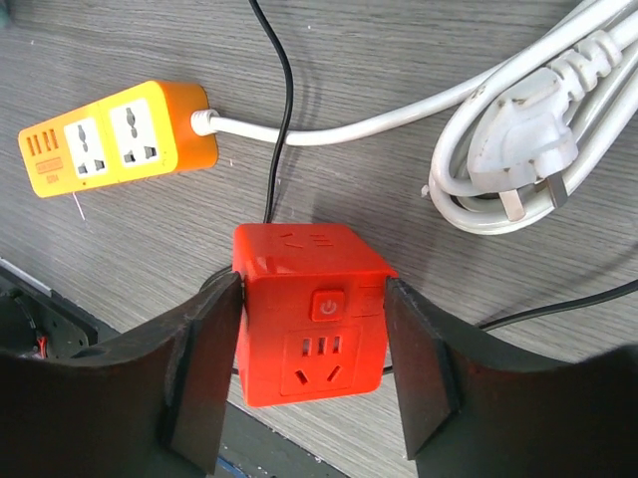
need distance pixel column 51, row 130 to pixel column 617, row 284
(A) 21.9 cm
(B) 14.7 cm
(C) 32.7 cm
C

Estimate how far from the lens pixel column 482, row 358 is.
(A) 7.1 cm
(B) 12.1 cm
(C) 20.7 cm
A

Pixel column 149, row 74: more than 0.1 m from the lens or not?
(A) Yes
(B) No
A

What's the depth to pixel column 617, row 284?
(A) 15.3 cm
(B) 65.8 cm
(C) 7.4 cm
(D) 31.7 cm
A

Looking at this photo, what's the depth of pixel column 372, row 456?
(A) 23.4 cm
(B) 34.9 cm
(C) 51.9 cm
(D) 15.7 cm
A

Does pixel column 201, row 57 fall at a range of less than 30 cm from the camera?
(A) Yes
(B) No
A

